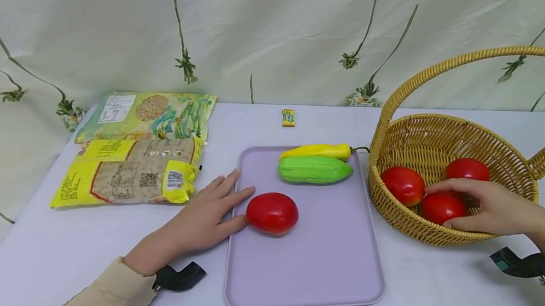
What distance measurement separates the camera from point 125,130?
0.601 m

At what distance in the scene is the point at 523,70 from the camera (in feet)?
1.768

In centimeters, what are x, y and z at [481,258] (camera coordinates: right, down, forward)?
(31.5, 17.7, 40.9)

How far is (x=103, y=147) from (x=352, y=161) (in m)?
0.420

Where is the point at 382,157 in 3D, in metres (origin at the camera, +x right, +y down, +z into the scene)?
(0.203, 0.008, 0.536)

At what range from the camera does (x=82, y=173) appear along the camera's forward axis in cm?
51.2

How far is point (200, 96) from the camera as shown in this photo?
657mm

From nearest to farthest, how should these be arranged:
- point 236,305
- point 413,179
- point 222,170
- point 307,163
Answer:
1. point 236,305
2. point 413,179
3. point 307,163
4. point 222,170

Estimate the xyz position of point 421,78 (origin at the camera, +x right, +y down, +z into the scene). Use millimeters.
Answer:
(164, -92, 319)

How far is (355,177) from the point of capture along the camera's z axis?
0.515 meters

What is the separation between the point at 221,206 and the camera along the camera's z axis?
17.82 inches

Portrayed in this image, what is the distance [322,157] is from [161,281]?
0.983 ft

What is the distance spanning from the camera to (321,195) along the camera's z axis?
495 millimetres

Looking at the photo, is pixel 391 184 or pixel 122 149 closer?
pixel 391 184

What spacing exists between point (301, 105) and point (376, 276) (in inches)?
16.32

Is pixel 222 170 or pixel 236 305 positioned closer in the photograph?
pixel 236 305

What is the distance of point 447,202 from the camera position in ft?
1.322

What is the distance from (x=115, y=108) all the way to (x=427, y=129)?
1.934 feet

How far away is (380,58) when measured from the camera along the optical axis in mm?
535

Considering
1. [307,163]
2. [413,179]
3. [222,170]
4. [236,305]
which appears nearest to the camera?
[236,305]

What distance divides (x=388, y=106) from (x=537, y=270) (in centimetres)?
28.9

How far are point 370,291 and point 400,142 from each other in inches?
11.82

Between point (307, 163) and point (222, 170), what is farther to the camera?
point (222, 170)
